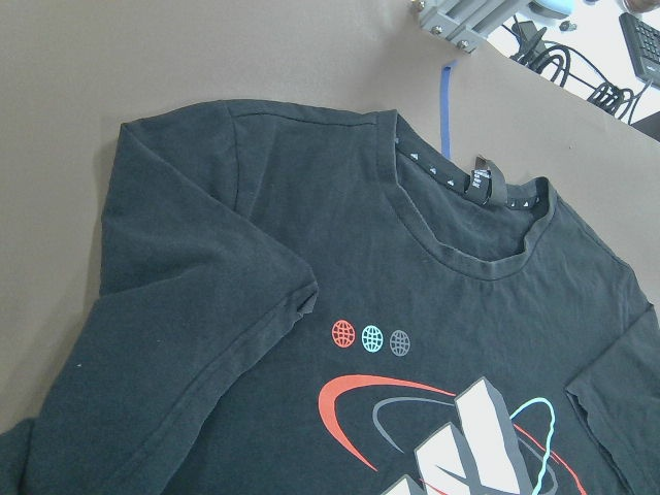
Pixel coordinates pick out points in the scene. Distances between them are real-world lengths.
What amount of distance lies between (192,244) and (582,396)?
0.355 m

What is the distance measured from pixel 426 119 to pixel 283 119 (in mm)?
145

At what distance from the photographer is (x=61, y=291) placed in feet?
0.795

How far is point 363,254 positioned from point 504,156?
8.22 inches

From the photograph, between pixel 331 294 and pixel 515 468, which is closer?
pixel 331 294

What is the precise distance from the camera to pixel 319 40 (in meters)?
0.373

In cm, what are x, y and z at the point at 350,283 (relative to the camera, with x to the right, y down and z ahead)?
(1.3, 2.2, 32.6)

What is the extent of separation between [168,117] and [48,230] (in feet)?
0.310

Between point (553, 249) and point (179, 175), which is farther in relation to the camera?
point (553, 249)

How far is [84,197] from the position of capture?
0.259 m

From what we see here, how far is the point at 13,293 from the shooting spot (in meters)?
0.231

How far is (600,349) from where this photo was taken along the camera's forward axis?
45.1 cm

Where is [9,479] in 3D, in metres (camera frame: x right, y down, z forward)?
(-0.136, 0.097, 0.201)

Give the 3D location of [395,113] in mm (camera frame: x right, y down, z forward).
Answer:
(51, -106, 374)

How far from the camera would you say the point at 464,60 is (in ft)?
1.509

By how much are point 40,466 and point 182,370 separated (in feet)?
0.227

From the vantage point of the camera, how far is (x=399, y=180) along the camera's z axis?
37.5cm

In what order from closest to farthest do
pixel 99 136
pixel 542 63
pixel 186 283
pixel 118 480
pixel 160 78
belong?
pixel 118 480, pixel 186 283, pixel 99 136, pixel 160 78, pixel 542 63

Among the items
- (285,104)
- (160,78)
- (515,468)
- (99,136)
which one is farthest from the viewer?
(515,468)

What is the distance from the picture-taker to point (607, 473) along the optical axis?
41.1 cm

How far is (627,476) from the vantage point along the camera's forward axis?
1.362ft

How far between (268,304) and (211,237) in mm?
50

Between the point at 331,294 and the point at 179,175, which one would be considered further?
the point at 331,294
